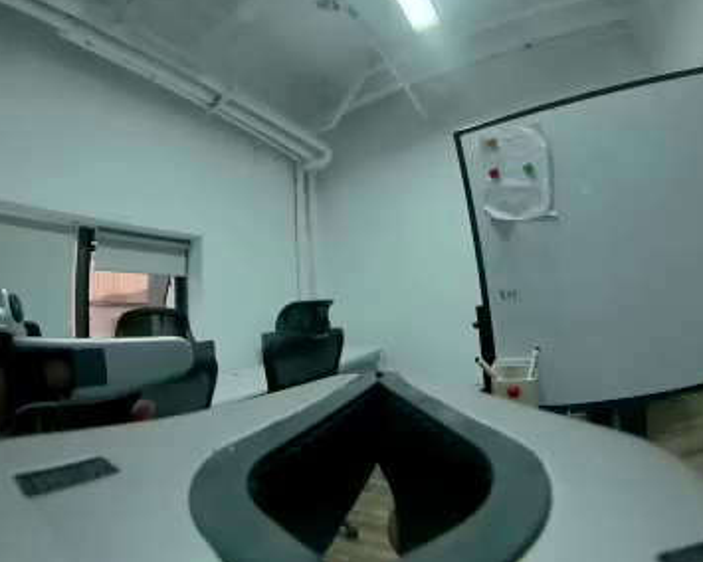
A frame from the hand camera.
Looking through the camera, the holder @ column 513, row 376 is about 74.1 centimetres away.
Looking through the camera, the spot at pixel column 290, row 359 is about 132.6 centimetres away.
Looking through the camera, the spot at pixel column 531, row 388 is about 68.1 centimetres away.
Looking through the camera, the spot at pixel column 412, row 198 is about 283.2 centimetres away.
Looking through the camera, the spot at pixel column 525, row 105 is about 220.6 centimetres away.
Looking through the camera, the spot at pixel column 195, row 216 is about 223.8 centimetres away.
